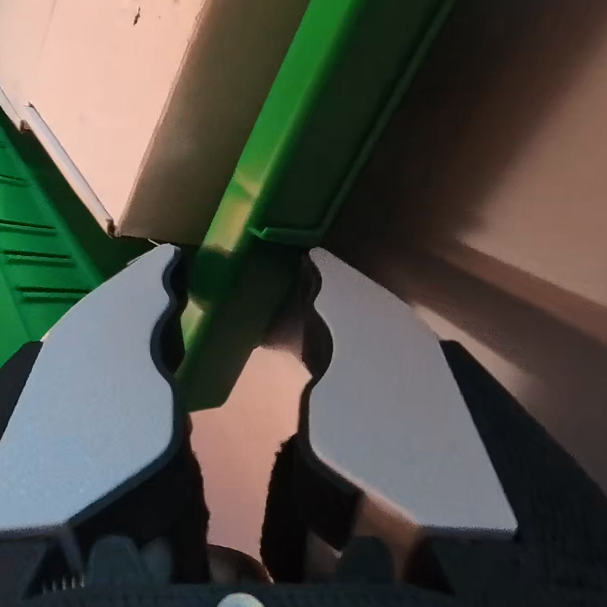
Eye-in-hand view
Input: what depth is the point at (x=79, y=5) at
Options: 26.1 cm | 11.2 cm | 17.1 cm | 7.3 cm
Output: 17.1 cm
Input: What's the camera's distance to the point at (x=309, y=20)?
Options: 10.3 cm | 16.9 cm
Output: 10.3 cm
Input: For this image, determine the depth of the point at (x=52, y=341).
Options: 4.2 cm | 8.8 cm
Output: 8.8 cm
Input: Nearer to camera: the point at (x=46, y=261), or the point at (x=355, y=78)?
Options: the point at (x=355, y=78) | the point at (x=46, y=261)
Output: the point at (x=355, y=78)
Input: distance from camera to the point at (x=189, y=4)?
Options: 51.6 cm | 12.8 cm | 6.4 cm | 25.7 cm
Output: 12.8 cm
